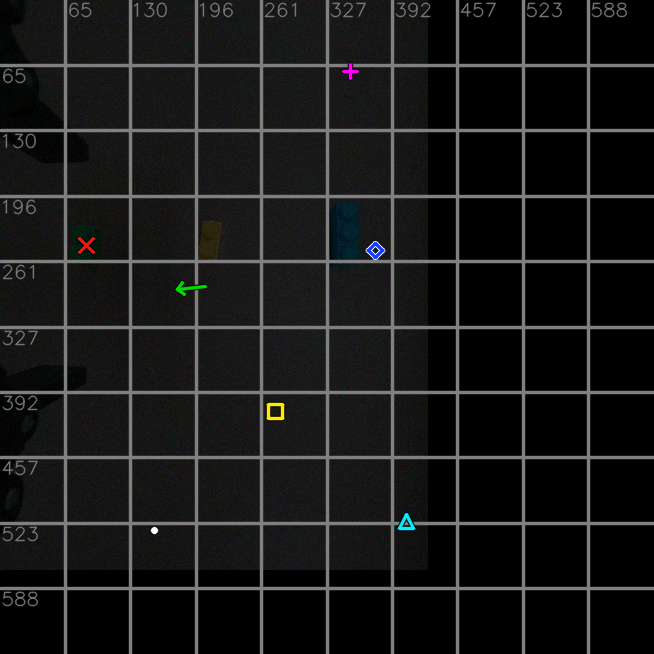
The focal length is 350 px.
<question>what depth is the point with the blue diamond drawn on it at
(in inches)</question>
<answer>Approx. 21.6 inches</answer>
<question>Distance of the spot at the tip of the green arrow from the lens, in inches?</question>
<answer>Approx. 23.0 inches</answer>
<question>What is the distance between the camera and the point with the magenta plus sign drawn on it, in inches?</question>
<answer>Approx. 21.8 inches</answer>
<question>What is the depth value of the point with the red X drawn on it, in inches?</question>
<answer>Approx. 22.2 inches</answer>
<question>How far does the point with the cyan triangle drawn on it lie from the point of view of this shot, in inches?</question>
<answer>Approx. 21.3 inches</answer>
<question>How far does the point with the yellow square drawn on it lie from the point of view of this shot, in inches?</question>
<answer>Approx. 22.3 inches</answer>
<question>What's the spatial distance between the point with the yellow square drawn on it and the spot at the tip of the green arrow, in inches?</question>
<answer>Approx. 10.2 inches</answer>
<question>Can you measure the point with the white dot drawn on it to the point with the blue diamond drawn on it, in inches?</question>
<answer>Approx. 23.5 inches</answer>
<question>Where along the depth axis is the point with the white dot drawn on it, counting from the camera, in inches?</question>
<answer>Approx. 23.1 inches</answer>
